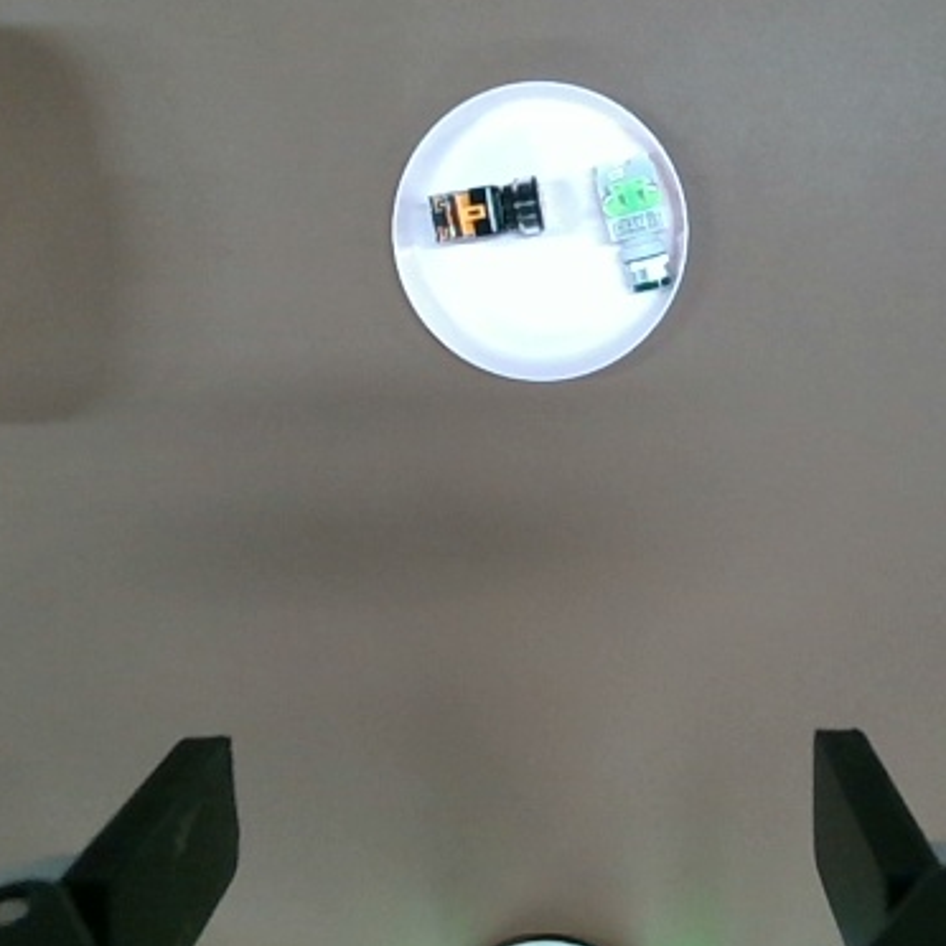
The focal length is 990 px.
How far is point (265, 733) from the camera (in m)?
0.690
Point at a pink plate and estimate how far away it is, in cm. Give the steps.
Location: (535, 326)
Endpoints: (540, 82), (540, 382)
Size in the image = 382 - 82 = 300 px
Actual size ≈ 18.6 cm
Distance = focal length * actual size / size in the image = 990 * 18.6 / 300 = 61.4 cm
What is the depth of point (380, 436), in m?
0.652
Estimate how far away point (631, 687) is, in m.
0.674
